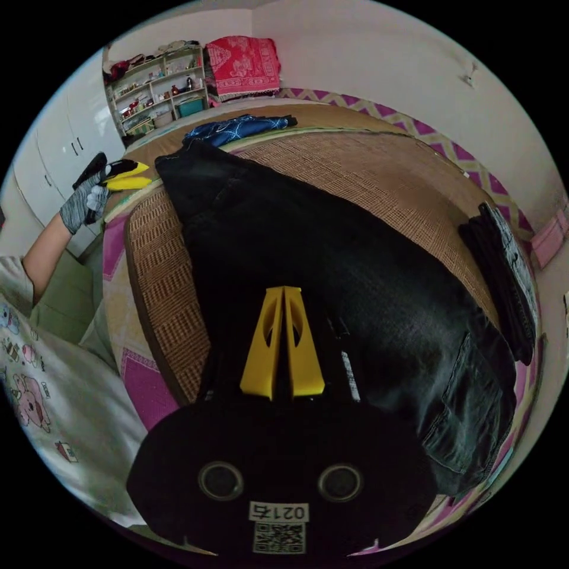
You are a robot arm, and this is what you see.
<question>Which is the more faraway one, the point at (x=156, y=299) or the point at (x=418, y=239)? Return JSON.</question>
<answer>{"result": "point at (x=418, y=239)"}</answer>
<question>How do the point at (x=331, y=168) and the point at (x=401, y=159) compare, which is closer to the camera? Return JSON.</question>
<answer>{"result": "point at (x=331, y=168)"}</answer>
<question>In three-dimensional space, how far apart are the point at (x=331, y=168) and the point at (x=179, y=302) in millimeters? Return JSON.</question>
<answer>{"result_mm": 451}</answer>
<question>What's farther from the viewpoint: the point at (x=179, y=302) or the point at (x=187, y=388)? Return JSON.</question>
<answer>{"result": "point at (x=179, y=302)"}</answer>
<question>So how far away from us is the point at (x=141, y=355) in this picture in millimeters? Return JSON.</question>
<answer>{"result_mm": 178}</answer>
